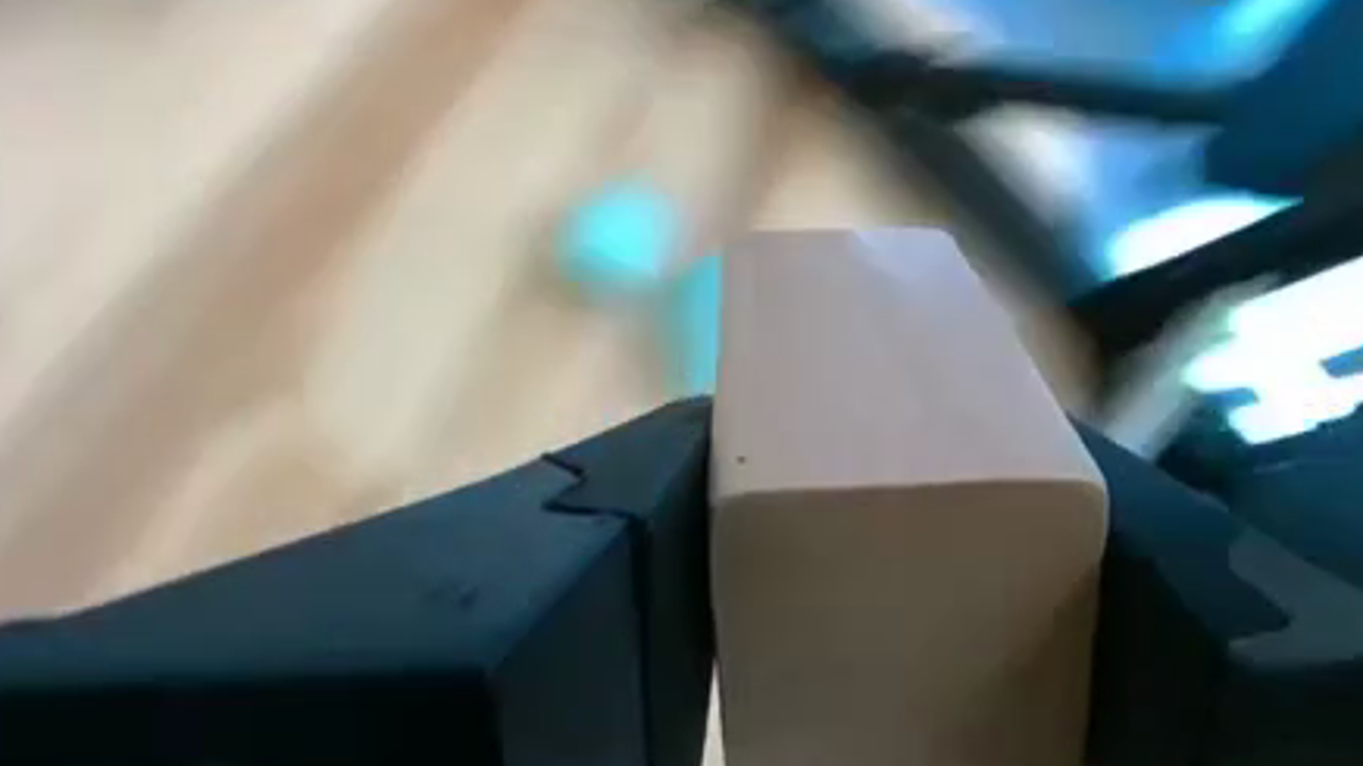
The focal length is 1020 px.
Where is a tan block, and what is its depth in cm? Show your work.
Pixel: (911, 492)
Edge pixels: (714, 512), (1105, 512)
Apparent size = 1105 − 714 = 391 px
Physical size ≈ 3.0 cm
Depth = focal length × physical size ÷ apparent size = 1020 × 3.0 ÷ 391 = 7.8 cm
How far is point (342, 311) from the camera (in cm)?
29.2
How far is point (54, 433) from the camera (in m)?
0.23
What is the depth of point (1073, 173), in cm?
65.2
